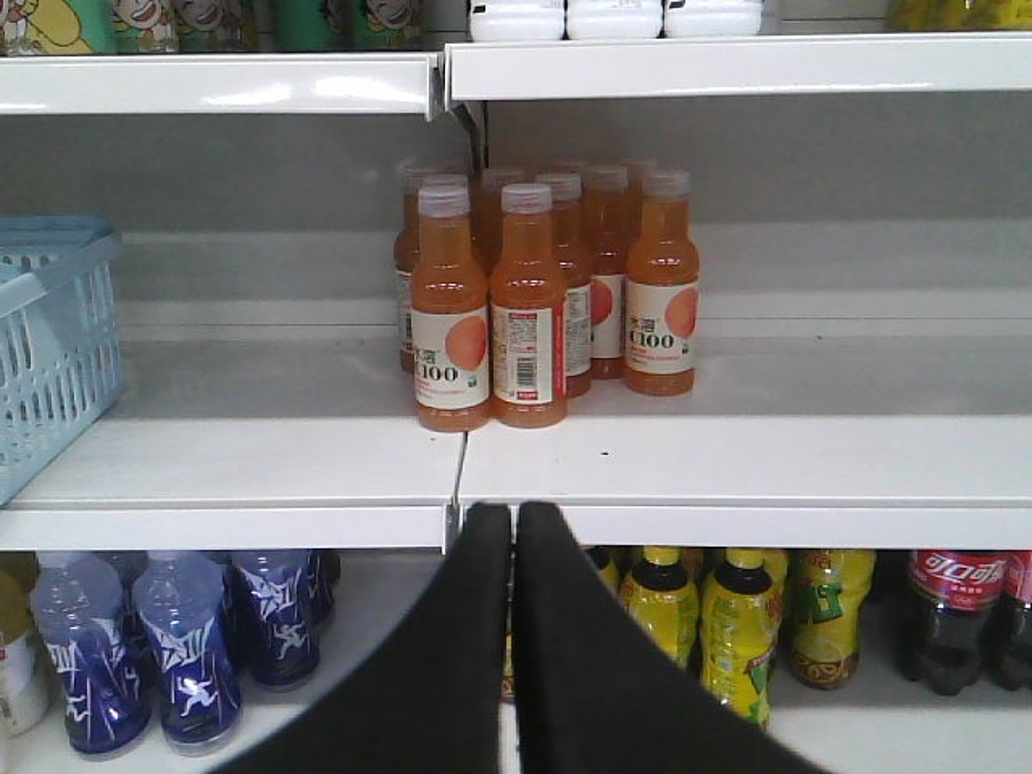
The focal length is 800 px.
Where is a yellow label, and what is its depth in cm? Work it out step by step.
Pixel: (739, 629)
Opposite edges: (704, 650), (771, 654)
Apparent size = √((771 - 704)² + (654 - 650)²) = 67 px
True size ≈ 5.5 cm
Distance = focal length × true size / apparent size = 800 × 5.5 / 67 = 65.7 cm
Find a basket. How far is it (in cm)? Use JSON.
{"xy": [58, 337], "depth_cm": 61.7}
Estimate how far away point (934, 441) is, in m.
0.64
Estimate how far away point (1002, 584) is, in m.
0.75
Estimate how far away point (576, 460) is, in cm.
61.6
